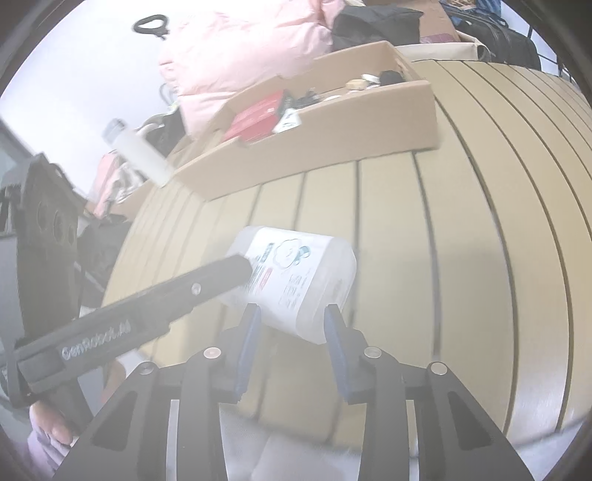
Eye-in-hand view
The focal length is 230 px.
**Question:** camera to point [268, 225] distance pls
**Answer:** ~22.3 centimeters

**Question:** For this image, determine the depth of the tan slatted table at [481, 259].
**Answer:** ~11.3 centimeters

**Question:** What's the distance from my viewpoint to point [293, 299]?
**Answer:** ~12.2 centimeters

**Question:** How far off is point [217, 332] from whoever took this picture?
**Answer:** ~19.0 centimeters

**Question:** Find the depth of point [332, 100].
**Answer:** ~15.5 centimeters

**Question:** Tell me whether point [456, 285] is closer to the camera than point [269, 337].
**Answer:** Yes

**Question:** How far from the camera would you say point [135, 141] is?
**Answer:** ~38.3 centimeters

